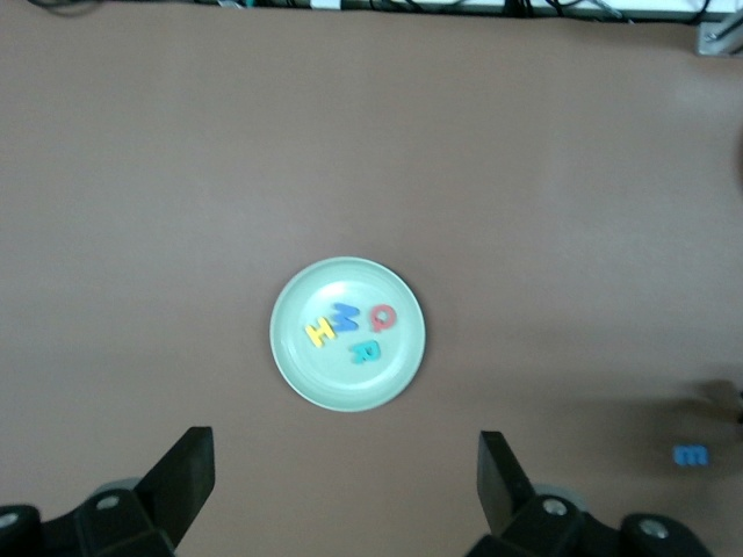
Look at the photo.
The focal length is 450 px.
The approach-axis offset between the TCP and the mint plate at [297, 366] is 42.8 centimeters.
From the hand's current position, the mint plate is to the left.
